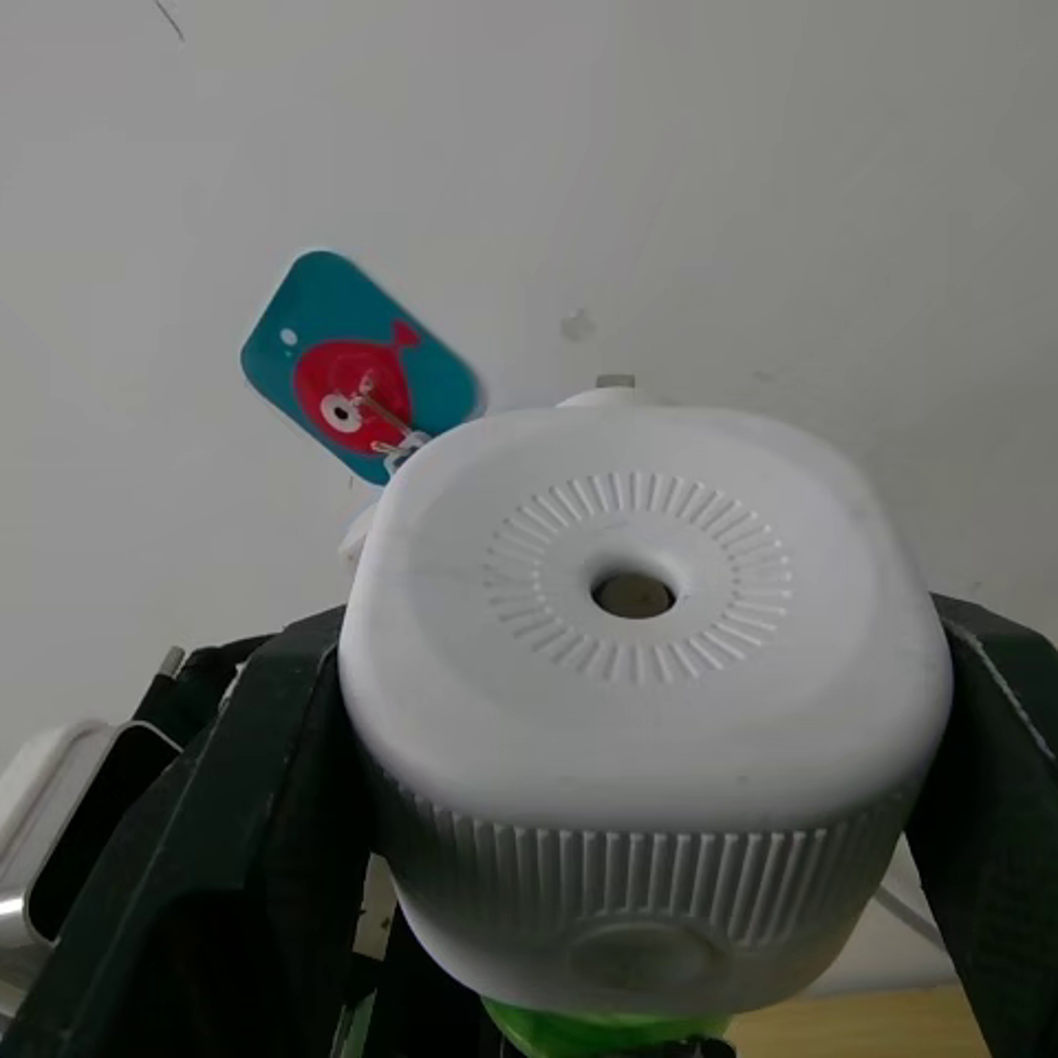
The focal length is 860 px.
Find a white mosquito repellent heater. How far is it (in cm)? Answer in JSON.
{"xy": [644, 662], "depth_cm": 7.6}
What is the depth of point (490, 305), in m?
0.288
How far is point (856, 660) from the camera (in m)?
0.074
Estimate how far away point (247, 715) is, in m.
0.071
